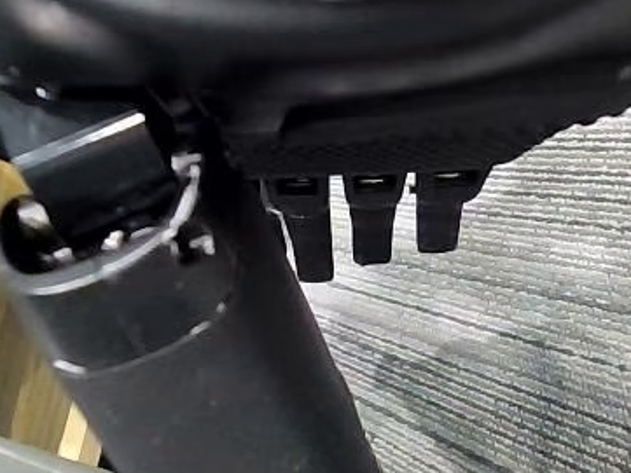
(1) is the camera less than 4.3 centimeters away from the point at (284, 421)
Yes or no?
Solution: no
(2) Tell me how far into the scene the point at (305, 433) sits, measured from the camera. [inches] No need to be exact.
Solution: 3 inches from the camera.
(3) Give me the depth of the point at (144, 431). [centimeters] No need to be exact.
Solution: Looks like 6 centimeters.
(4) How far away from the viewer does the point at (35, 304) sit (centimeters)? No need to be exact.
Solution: 5 centimeters or so.
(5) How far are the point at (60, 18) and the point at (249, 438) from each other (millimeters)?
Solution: About 50 millimeters apart.
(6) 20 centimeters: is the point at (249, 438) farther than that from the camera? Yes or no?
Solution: no
